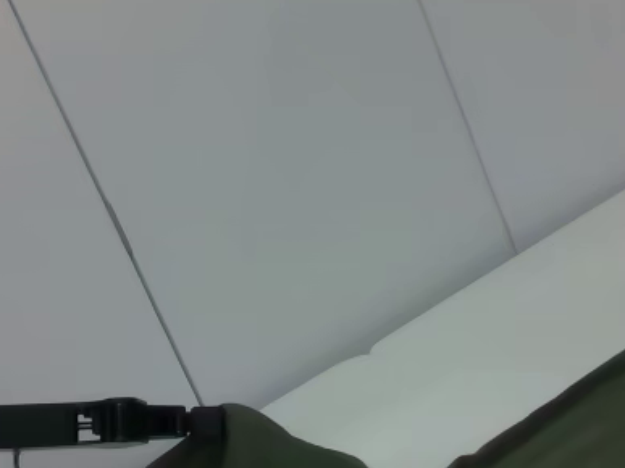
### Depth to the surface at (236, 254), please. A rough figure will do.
roughly 90 centimeters

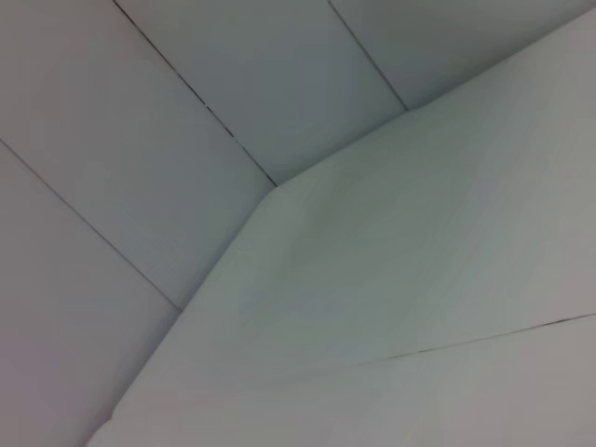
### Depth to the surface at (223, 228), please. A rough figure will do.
roughly 115 centimeters

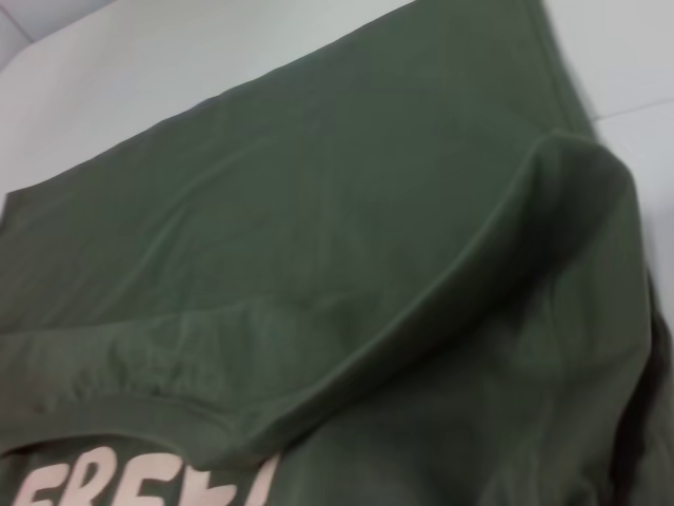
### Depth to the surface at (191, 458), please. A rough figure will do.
roughly 30 centimeters

